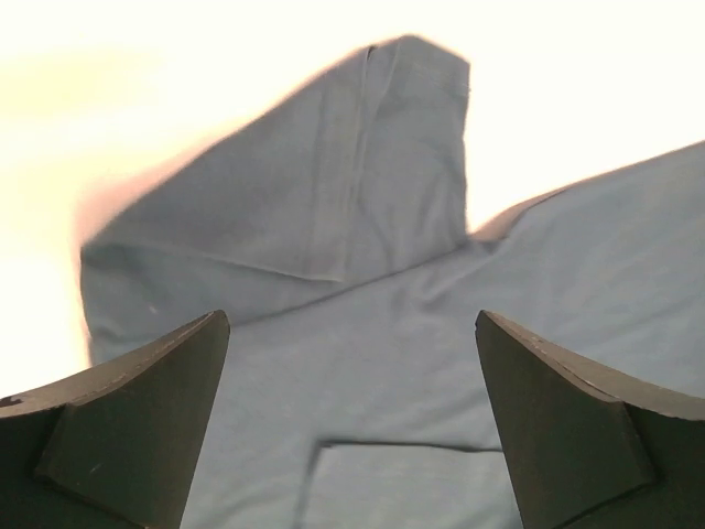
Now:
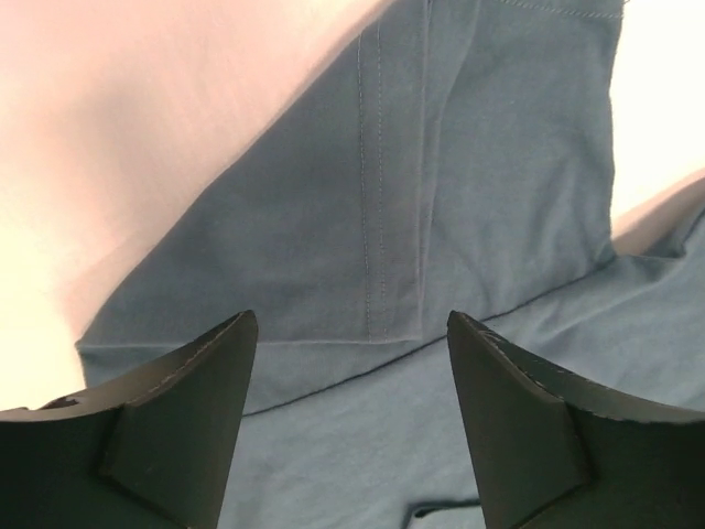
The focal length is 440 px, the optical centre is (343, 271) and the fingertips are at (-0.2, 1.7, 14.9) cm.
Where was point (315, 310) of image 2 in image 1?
[270, 247]
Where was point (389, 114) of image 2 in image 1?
[338, 120]
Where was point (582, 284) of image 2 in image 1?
[450, 257]
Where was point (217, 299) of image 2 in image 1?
[203, 225]
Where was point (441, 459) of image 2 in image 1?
[347, 397]
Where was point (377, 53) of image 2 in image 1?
[335, 81]
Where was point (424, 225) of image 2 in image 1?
[352, 199]
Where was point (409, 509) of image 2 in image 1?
[318, 443]
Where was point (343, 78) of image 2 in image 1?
[313, 92]
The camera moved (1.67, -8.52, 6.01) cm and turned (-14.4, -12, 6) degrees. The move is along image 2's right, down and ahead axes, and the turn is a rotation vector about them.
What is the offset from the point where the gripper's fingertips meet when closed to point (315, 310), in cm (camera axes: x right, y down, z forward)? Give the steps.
In image 1: (270, 247)
Lens distortion: small
With the camera's turn undone = (270, 247) rotated by (14.4, 12, -6) degrees = (354, 136)
Disparity in y = 136 − 310 = -174 px
Pixels from centre = 136 − 271 = -135 px
Depth = (focal length × move down − pixels from centre × move ahead) ÷ disparity = (440 × (-8.52) − (-135) × 6.01) ÷ (-174) = (-3748.8 − (-811.35)) ÷ (-174) = -2937.45 ÷ (-174) = 16.9 cm
Right of the camera = (x − centre x) × depth ÷ focal length = (315 − 343) × 16.9 ÷ 440 = -1.1 cm
Down from the camera = (y − centre y) × depth ÷ focal length = (310 − 271) × 16.9 ÷ 440 = 1.5 cm
Offset = (right, down, depth) − fingertips = (-1.1, 1.5, 16.9) − (-0.2, 1.7, 14.9) = (-0.9, -0.2, 2.0) cm
Between the fingers? maybe
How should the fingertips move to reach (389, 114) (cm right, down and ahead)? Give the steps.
In image 1: (338, 120)
Lens distortion: small
With the camera's turn undone = (338, 120) rotated by (14.4, 12, -6) degrees = (412, -26)
Disparity in y = -26 − 114 = -140 px
Pixels from centre = -26 − 271 = -297 px
Depth = (focal length × move down − pixels from centre × move ahead) ÷ disparity = (440 × (-8.52) − (-297) × 6.01) ÷ (-140) = (-3748.8 − (-1784.97)) ÷ (-140) = -1963.83 ÷ (-140) = 14.0 cm
Right of the camera = (x − centre x) × depth ÷ focal length = (389 − 343) × 14.0 ÷ 440 = 1.5 cm
Down from the camera = (y − centre y) × depth ÷ focal length = (114 − 271) × 14.0 ÷ 440 = -5.0 cm
Offset = (right, down, depth) − fingertips = (1.5, -5.0, 14.0) − (-0.2, 1.7, 14.9) = (1.7, -6.7, -0.9) cm
Between the fingers? no
